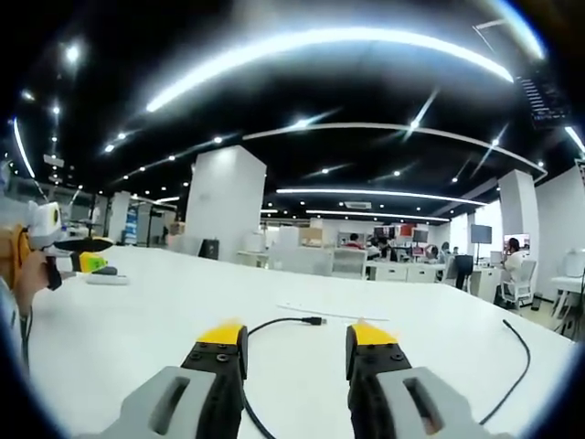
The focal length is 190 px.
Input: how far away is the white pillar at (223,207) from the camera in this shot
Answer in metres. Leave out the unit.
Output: 2.90
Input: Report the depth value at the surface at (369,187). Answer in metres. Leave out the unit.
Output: 4.87
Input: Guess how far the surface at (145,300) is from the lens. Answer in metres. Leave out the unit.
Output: 0.35
